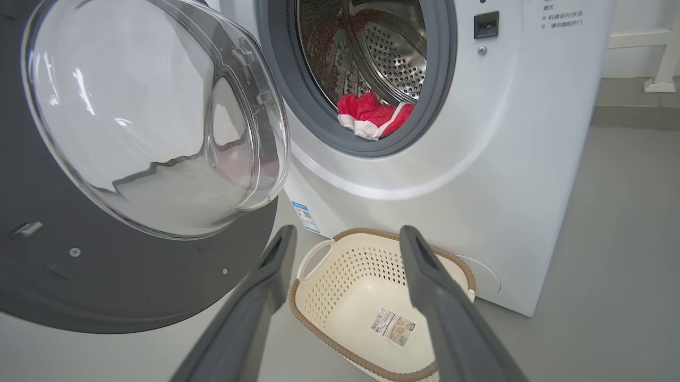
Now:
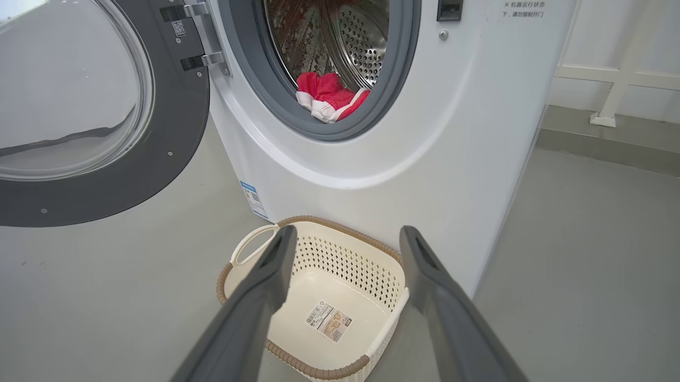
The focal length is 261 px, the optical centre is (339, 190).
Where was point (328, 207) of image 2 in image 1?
[379, 217]
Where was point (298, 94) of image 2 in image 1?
[340, 117]
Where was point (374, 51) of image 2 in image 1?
[402, 59]
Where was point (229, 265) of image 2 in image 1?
[297, 281]
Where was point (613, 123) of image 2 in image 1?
[672, 88]
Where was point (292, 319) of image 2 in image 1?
[356, 326]
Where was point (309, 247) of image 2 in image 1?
[364, 257]
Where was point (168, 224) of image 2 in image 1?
hidden
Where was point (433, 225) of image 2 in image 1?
[490, 227]
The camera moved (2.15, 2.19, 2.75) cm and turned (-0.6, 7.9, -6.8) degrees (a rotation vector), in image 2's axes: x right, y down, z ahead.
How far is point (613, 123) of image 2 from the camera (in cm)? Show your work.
In image 1: (672, 88)
Lens distortion: too large to triangulate
Depth ~ 78.9 cm
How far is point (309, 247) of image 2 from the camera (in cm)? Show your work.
In image 1: (364, 257)
Lens distortion: small
With the camera's turn undone = (364, 257) rotated by (0.6, -7.9, 6.8) degrees = (320, 254)
Parallax in x = 320 - 309 = 11 px
Pixels from centre = 320 - 339 = -19 px
Depth = (focal length * move right - pixels from centre * move ahead) / parallax = (261 * 2.15 - (-19) * 2.75) / 11 = (561.15 - (-52.25)) / 11 = 613.4 / 11 = 55.8 cm
